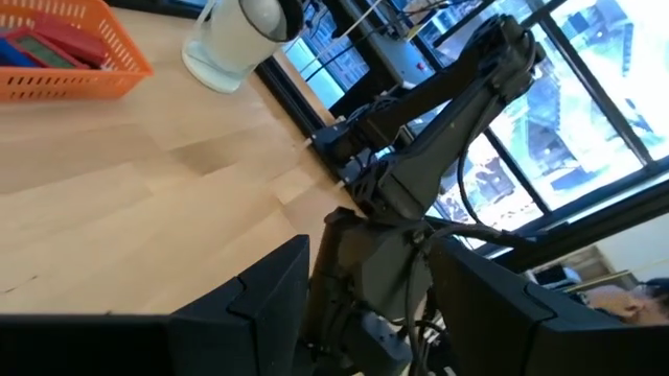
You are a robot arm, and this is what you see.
how about the orange tray @ (x=63, y=57), up or down from the gripper's centerline in the gripper cam?
Answer: Seen from the hand camera, aiming at the orange tray @ (x=63, y=57) calls for a shift up.
Would the gripper still be short of the orange tray @ (x=63, y=57) after advancing 0.14 m in the direction it points? (Y/N)
Answer: Y
gripper to the orange tray @ (x=63, y=57): go left or go right?
Answer: The orange tray @ (x=63, y=57) is positioned to the gripper's left.
